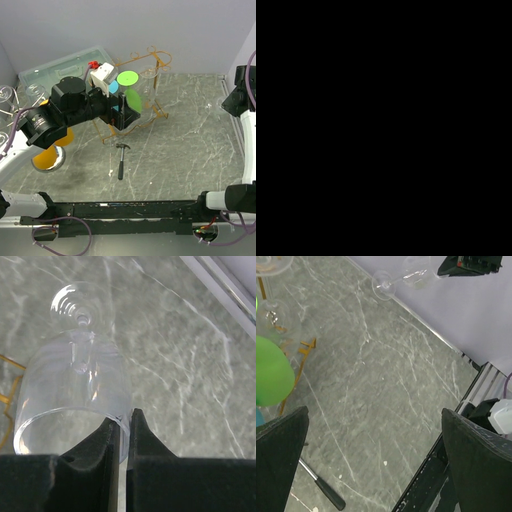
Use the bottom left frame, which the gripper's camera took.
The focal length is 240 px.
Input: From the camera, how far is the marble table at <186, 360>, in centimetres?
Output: 40.8cm
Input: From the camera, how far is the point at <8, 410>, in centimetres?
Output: 47.4cm
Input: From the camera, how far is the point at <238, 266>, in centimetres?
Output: 37.2cm
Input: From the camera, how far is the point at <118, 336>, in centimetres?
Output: 42.2cm
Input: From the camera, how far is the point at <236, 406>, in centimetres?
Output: 40.4cm
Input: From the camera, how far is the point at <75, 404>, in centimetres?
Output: 12.8cm
